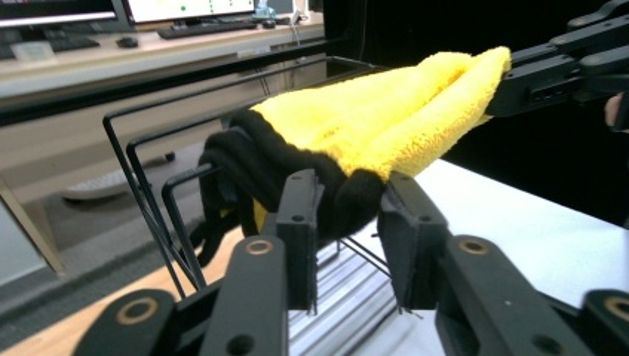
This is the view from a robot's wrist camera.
(1) If I drew a straight line from the spot at <263, 120> to the towel at <386, 111>, how long would it be? (in centimetres) Format: JSON
Solution: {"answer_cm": 5.2}
(2) Estimate how far from the lens the towel at <386, 111> is. (in centimetres) Format: JSON
Solution: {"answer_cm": 13.7}
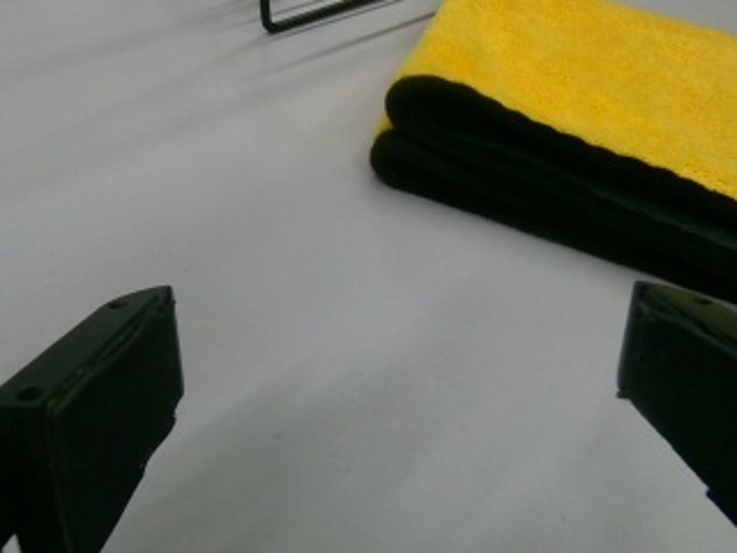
(3) If I drew a straight line from the yellow cloth at <643, 104> to the spot at <655, 291>, how long would it be? (in centimetres) Format: JSON
Solution: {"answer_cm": 14.1}
(4) Estimate how far from the lens the spot at <238, 183> is. (in centimetres) Format: JSON
Solution: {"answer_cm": 17.4}
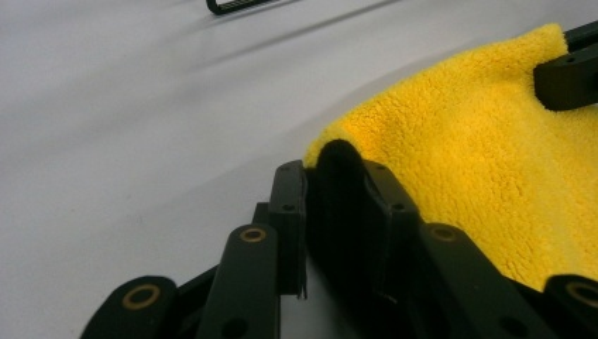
(5) If I drew a straight line from the spot at <188, 89> to the cloth at <478, 154>, how long would it be? (in centimetres) Format: JSON
Solution: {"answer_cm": 11.5}
(6) Estimate how far from the lens the cloth at <478, 154> is. (in centimetres) Format: JSON
Solution: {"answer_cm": 10.6}
